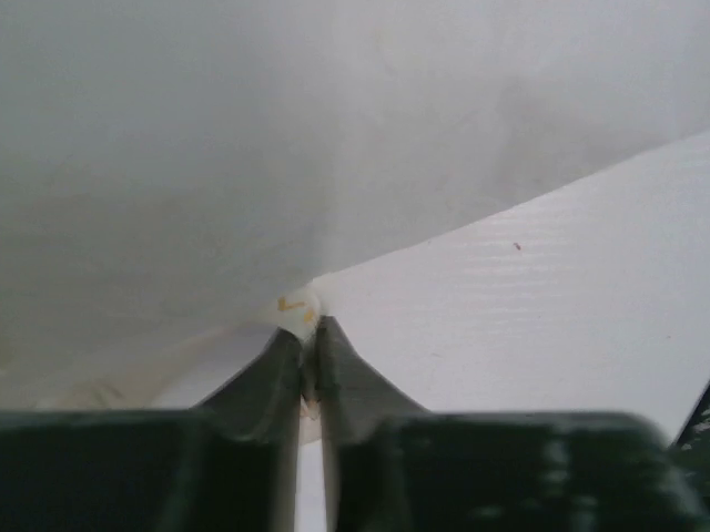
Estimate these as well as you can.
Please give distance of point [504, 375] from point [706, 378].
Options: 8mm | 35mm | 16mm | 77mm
77mm
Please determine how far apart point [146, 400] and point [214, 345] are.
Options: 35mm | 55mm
35mm
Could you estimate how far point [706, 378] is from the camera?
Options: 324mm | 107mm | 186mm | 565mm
186mm
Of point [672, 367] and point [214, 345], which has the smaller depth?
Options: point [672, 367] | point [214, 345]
point [214, 345]
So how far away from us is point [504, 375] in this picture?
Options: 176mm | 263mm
176mm
